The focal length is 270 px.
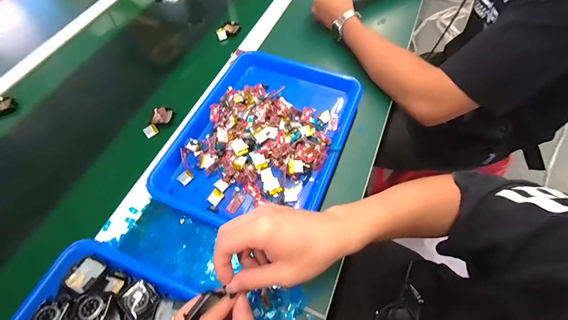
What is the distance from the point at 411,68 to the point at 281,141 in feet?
0.805

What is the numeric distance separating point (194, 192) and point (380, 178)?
31.86 inches

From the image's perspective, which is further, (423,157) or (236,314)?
(423,157)

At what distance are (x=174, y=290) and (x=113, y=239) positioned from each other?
127mm

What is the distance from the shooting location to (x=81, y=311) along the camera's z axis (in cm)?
30.3

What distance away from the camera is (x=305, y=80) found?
0.515 m

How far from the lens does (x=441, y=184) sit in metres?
0.328

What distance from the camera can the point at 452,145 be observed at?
0.627 metres

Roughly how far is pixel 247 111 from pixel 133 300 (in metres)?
0.302

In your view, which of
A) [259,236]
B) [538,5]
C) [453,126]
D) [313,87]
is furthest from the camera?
[453,126]

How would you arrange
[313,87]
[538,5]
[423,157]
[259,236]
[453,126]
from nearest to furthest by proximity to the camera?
1. [259,236]
2. [538,5]
3. [313,87]
4. [453,126]
5. [423,157]

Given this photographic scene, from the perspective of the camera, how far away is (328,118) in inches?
18.06

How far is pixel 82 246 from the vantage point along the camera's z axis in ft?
1.150

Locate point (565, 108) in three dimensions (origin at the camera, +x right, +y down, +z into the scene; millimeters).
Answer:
(543, -100, 516)

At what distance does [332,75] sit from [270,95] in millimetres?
126

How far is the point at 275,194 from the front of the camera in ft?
1.302

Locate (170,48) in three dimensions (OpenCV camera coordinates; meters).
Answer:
(-0.512, -0.503, 1.208)

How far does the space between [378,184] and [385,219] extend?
791 mm

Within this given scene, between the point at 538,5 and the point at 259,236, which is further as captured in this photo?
the point at 538,5

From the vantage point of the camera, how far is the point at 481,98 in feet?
1.434

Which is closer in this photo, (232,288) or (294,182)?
(232,288)

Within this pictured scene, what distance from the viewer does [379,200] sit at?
29.2cm

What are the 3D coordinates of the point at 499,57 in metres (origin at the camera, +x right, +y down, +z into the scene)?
(0.315, -0.149, 0.390)
